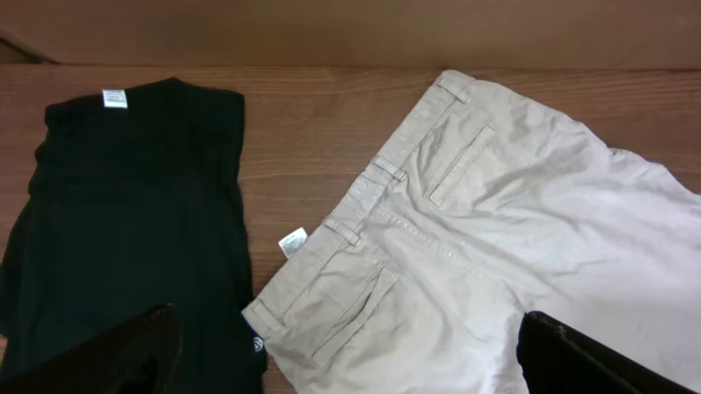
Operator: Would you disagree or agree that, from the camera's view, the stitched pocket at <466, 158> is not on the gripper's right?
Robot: disagree
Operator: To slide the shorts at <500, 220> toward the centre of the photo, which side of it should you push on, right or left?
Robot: right
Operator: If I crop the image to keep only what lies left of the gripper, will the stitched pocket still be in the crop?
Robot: no
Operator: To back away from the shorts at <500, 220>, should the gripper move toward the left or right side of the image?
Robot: left
